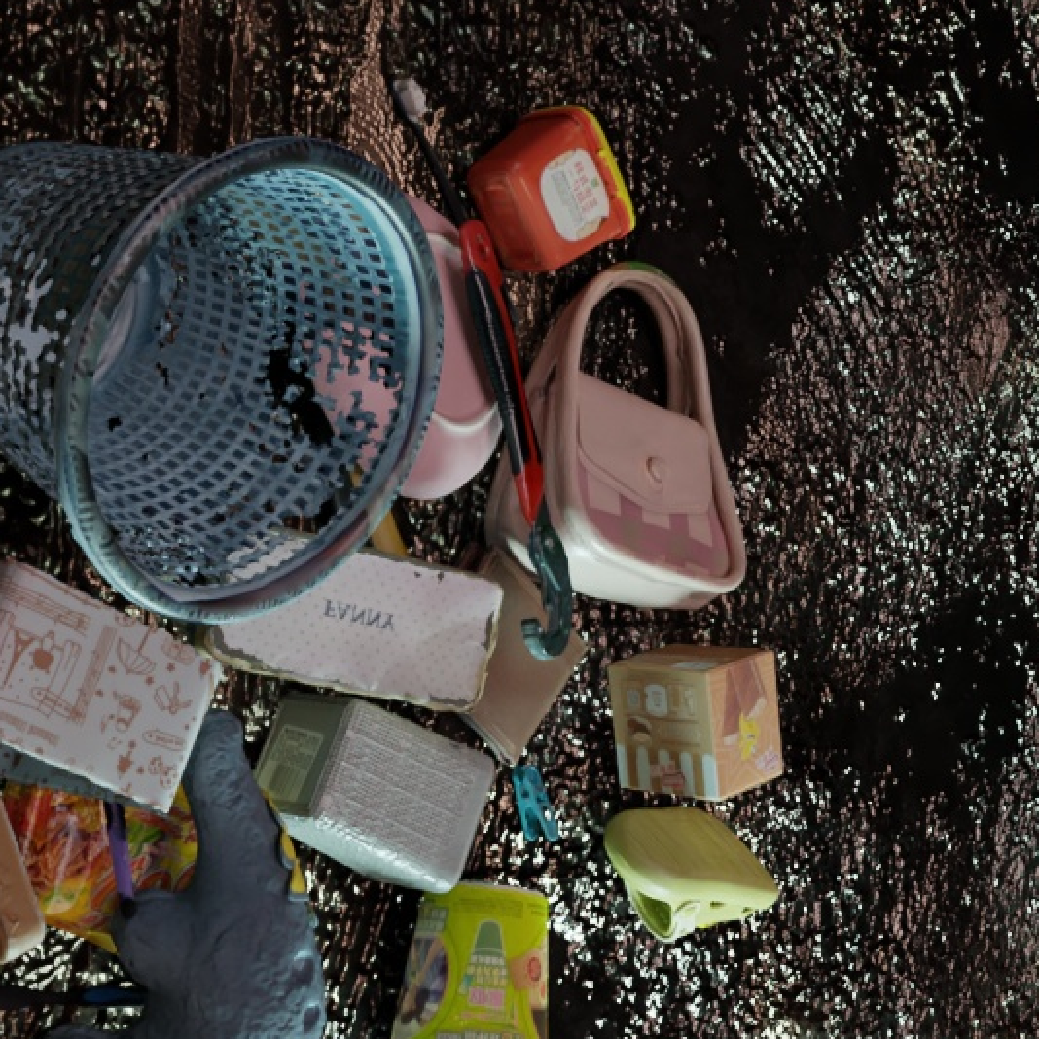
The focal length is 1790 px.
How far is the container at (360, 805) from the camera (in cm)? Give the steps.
Edges: (263, 743), (475, 836)
Real size ≈ 13.9 cm
Apparent size = √((475 − 263)² + (836 − 743)²) = 232 px
Distance from the camera = focal length × real size / apparent size = 1790 × 13.9 / 232 = 107.2 cm
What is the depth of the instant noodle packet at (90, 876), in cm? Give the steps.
Edges: (15, 837), (197, 837)
Real size ≈ 9.9 cm
Apparent size = 197 − 15 = 182 px
Distance from the camera = focal length × real size / apparent size = 1790 × 9.9 / 182 = 97.4 cm
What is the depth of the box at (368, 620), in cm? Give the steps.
Edges: (202, 630), (482, 689)
Real size ≈ 16.6 cm
Apparent size = √((482 − 202)² + (689 − 630)²) = 286 px
Distance from the camera = focal length × real size / apparent size = 1790 × 16.6 / 286 = 103.9 cm
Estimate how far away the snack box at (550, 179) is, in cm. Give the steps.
Edges: (520, 119), (579, 257)
Real size ≈ 9.7 cm
Apparent size = √((579 − 520)² + (257 − 119)²) = 150 px
Distance from the camera = focal length × real size / apparent size = 1790 × 9.7 / 150 = 115.8 cm
